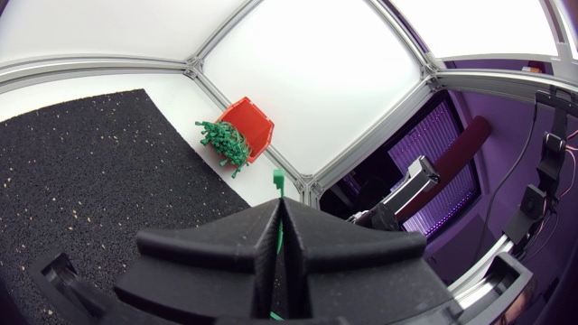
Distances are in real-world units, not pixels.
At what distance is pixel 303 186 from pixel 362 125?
346mm

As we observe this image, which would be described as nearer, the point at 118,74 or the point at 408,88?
the point at 118,74

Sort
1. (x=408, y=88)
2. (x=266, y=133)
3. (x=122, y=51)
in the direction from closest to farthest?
(x=122, y=51)
(x=266, y=133)
(x=408, y=88)

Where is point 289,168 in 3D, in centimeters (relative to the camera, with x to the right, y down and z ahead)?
(3.6, 8.7, 83.4)

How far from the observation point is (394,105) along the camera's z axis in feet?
2.430

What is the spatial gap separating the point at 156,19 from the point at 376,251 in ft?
2.051

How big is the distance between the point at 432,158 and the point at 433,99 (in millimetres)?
833

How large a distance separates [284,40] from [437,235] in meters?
3.963

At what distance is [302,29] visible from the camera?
69.2 centimetres

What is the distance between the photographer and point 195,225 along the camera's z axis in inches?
12.14

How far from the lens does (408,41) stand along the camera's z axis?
0.631 metres

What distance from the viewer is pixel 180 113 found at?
0.520 m

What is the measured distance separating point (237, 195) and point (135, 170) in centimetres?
24.4

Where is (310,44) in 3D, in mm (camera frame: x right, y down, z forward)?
(113, -392, 708)

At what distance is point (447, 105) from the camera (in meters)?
2.100

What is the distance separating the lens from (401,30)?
2.042 ft

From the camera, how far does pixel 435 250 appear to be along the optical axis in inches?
85.61

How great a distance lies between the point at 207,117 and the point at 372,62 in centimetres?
65.0

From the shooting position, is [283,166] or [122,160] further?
[283,166]

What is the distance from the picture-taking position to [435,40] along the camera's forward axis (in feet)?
1.658

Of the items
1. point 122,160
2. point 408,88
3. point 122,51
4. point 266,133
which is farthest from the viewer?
point 408,88

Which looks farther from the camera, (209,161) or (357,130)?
(357,130)

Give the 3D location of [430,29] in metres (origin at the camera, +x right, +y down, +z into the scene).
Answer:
(0.532, -0.419, 0.490)
